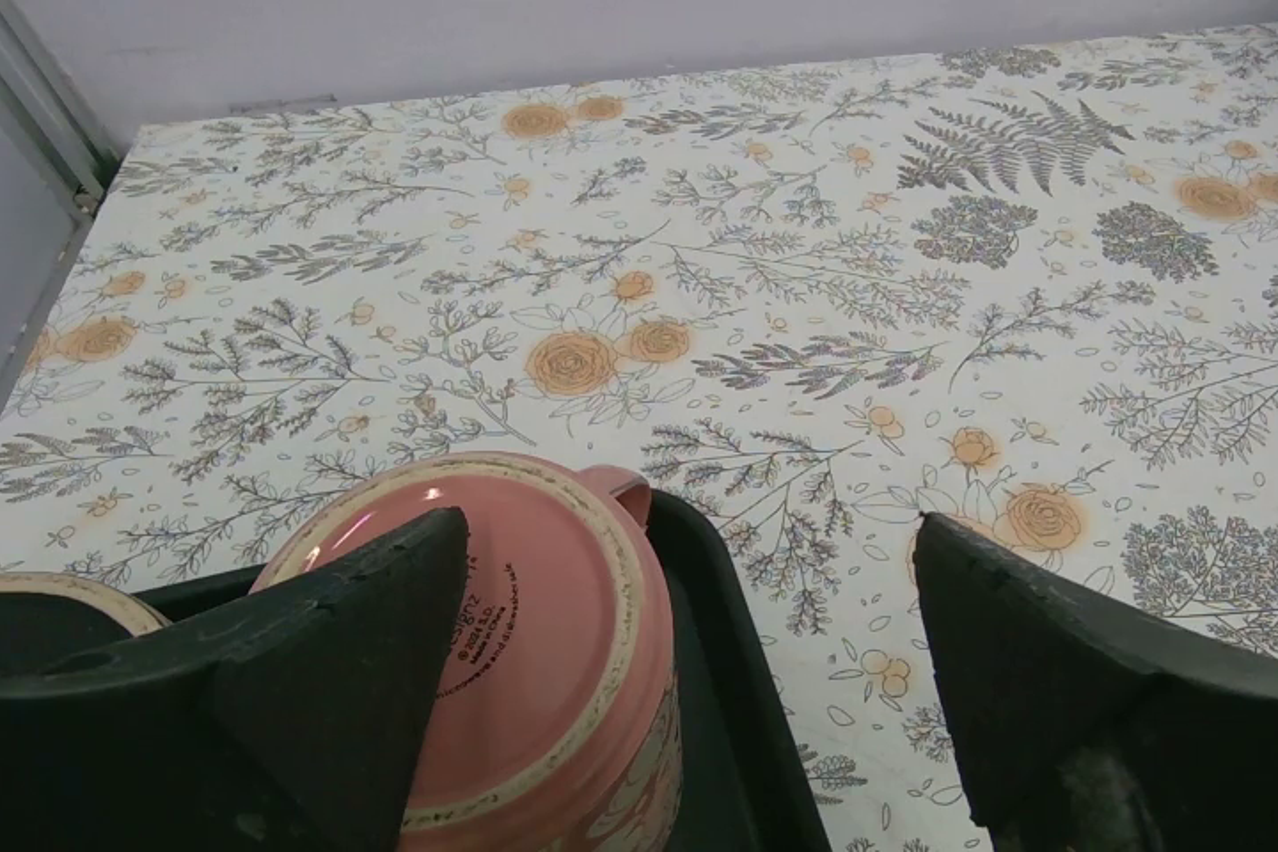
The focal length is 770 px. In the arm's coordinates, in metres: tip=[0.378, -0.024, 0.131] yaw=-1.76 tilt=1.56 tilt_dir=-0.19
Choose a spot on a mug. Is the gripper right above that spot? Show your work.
Mug: at (549, 767)
Where the gripper would land: (692, 731)
Gap right in the image ≈ -0.023 m
Gap up in the image ≈ -0.042 m
Image right, in the arm's axes = (cos(yaw), sin(yaw)) = (cos(-1.76), sin(-1.76)) = (-0.188, -0.982)
Image up, in the arm's axes = (-sin(yaw), cos(yaw)) = (0.982, -0.188)
Move = gap right × image right + gap up × image up = -0.023 × (-0.188, -0.982) + (-0.042) × (0.982, -0.188) = (-0.037, 0.030) m
Target = tip + move = (0.378, -0.024) + (-0.037, 0.030) = (0.341, 0.006) m
Distance to move = √((-0.037)² + 0.030²) = 0.048 m
Lined up (within 0.02 m)? 0.048 ≥ 0.02, so no
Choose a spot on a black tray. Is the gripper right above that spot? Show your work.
Black tray: at (746, 797)
Where the gripper would land: (692, 731)
Gap right in the image ≈ 0.016 m
Gap up in the image ≈ -0.019 m
Image right, in the arm's axes = (cos(yaw), sin(yaw)) = (cos(-1.76), sin(-1.76)) = (-0.188, -0.982)
Image up, in the arm's axes = (-sin(yaw), cos(yaw)) = (0.982, -0.188)
Move = gap right × image right + gap up × image up = 0.016 × (-0.188, -0.982) + (-0.019) × (0.982, -0.188) = (-0.022, -0.012) m
Target = tip + move = (0.378, -0.024) + (-0.022, -0.012) = (0.356, -0.036) m
Distance to move = √((-0.022)² + (-0.012)²) = 0.025 m
Lined up (within 0.02 m)? 0.025 ≥ 0.02, so no
